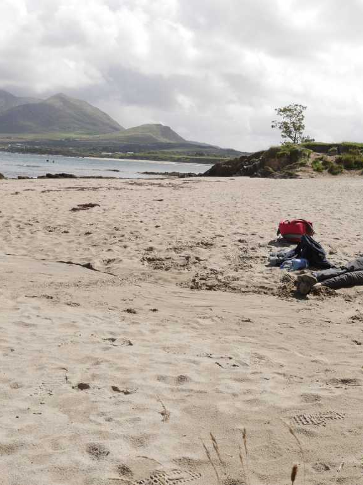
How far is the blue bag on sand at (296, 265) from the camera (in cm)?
706.2
